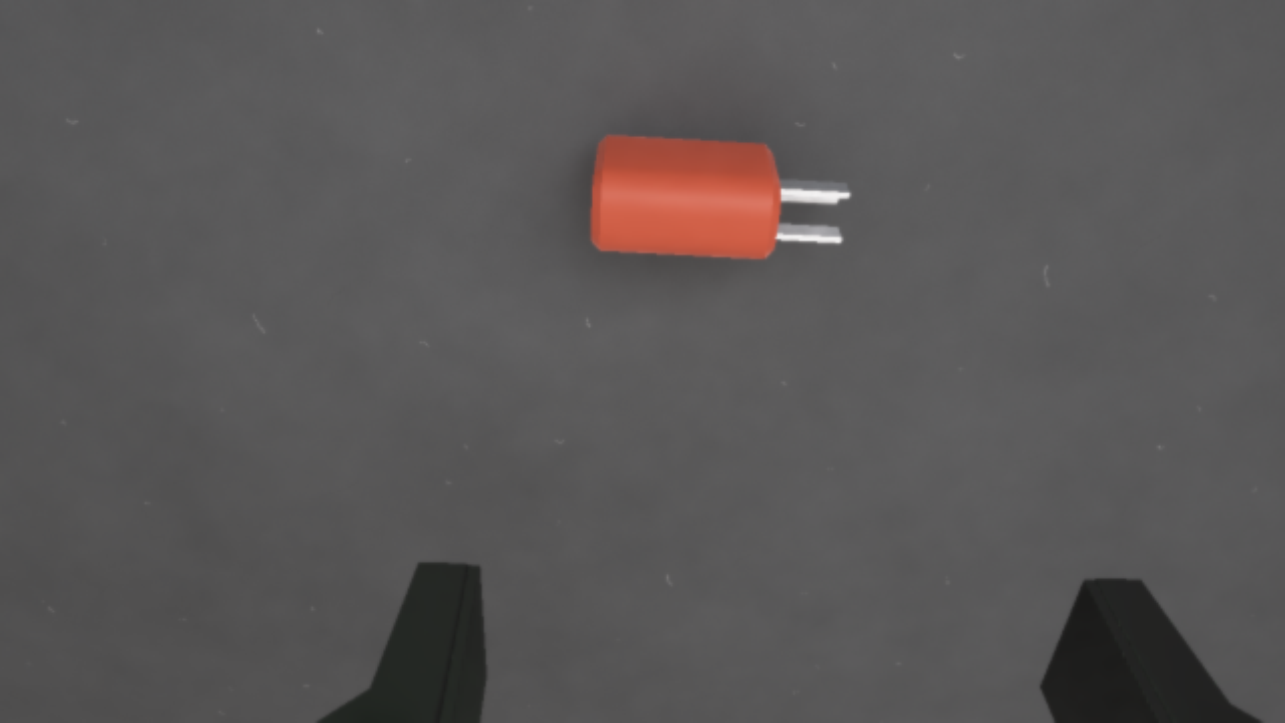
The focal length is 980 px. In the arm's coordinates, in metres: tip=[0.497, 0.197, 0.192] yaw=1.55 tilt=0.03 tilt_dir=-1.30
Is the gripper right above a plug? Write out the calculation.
Plug: at (697, 197)
Spot straight below the gripper: (725, 215)
Error right in the image ≈ -0.007 m
Error up in the image ≈ 0.004 m
Image right, in the arm's axes = (cos(yaw), sin(yaw)) = (cos(1.55), sin(1.55)) = (0.021, 1.000)
Image up, in the arm's axes = (-sin(yaw), cos(yaw)) = (-1.000, 0.021)
Move = error right × image right + error up × image up = -0.007 × (0.021, 1.000) + 0.004 × (-1.000, 0.021) = (-0.004, -0.007) m
New position = tip + move = (0.497, 0.197) + (-0.004, -0.007) = (0.493, 0.190) m
Length of the move = √((-0.004)² + (-0.007)²) = 0.008 m
Lined up (within 0.02 m)? 0.008 < 0.02, so yes
